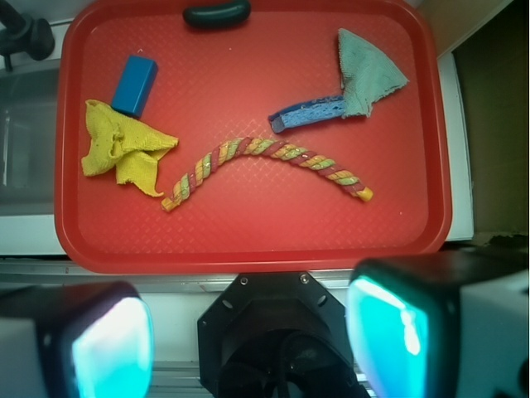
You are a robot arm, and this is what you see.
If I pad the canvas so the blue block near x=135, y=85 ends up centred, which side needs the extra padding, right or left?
Left
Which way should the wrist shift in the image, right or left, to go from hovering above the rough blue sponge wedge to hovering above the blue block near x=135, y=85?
Left
